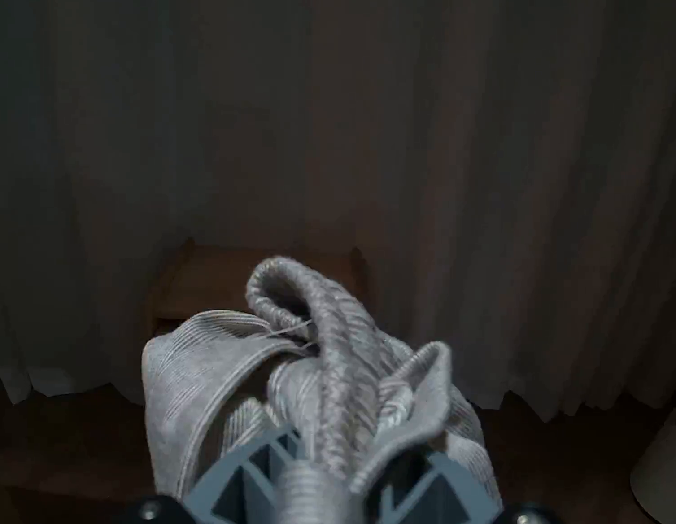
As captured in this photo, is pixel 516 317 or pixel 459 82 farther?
pixel 516 317

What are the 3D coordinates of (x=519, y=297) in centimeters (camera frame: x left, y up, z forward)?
(-41.4, -7.7, 97.4)

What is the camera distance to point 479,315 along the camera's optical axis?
103.0 centimetres

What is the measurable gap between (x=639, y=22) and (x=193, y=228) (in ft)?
3.239

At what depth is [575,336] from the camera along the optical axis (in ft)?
3.318

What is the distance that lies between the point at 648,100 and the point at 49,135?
117.8 centimetres

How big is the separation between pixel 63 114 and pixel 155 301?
0.409 m

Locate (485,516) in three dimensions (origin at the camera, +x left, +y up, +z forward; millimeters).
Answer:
(-28, -47, 75)

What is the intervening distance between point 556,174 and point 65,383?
4.208ft

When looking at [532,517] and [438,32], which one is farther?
[438,32]

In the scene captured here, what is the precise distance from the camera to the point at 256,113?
87.0 cm

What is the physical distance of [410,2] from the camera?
0.779 meters

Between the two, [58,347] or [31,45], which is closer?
[31,45]

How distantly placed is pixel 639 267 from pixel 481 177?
1.497 feet

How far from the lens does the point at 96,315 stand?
1004mm

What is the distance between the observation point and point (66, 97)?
800 mm

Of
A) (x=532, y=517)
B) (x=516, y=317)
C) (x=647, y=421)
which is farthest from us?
(x=647, y=421)

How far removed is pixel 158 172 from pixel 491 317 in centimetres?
80.8

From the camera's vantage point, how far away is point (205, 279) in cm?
89.7

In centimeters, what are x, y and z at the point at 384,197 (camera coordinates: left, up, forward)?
(-10.0, 14.1, 94.5)

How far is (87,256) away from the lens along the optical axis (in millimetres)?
932

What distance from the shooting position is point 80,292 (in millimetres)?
984

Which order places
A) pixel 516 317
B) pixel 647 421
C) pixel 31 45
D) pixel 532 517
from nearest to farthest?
pixel 532 517, pixel 31 45, pixel 516 317, pixel 647 421
